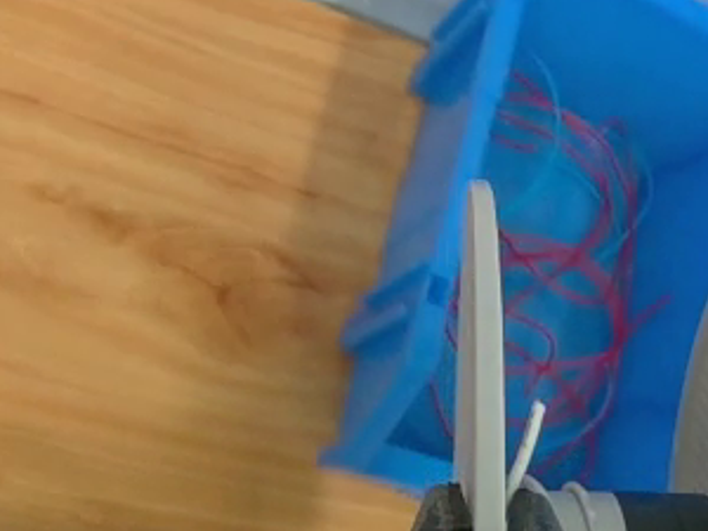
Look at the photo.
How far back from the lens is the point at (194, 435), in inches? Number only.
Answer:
17.9
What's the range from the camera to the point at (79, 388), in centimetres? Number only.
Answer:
44.5
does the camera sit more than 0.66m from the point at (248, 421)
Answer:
No
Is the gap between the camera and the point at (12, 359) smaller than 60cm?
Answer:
Yes
